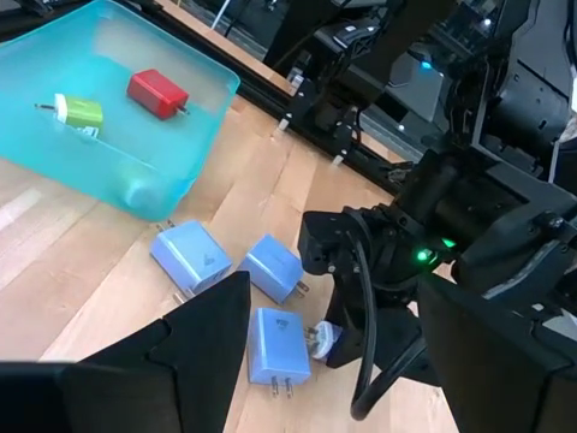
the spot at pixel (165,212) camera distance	14.3 inches.
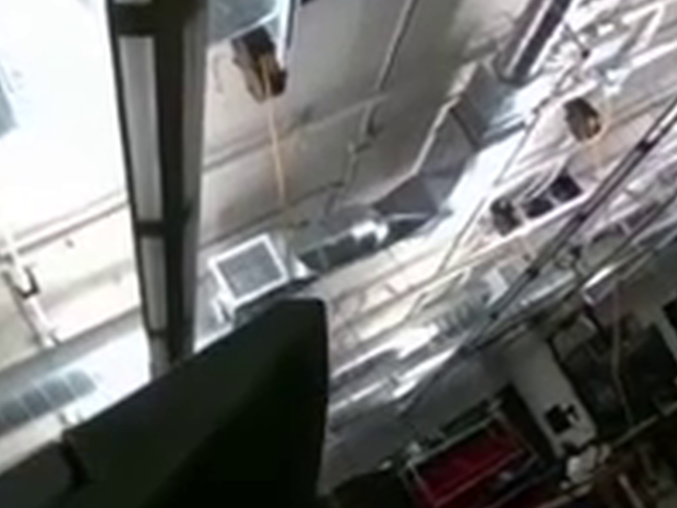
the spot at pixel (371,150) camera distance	212.9 inches.
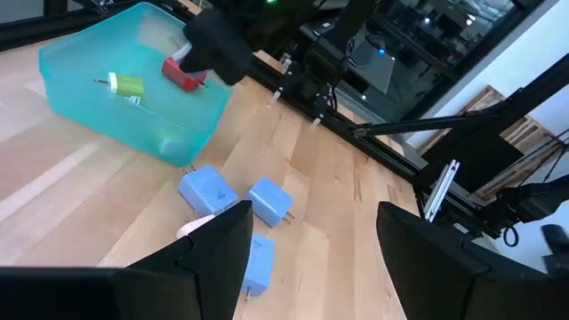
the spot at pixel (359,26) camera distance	20.5 inches.
